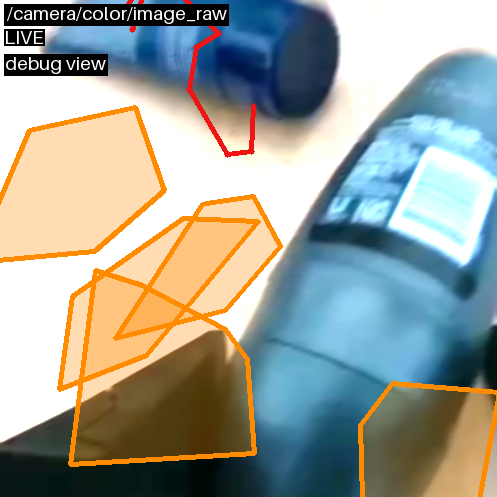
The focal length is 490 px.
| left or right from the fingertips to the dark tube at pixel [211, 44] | left |
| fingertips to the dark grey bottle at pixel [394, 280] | right 0.005 m; up 0.024 m; back 0.016 m |
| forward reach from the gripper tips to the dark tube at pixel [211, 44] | 0.035 m |
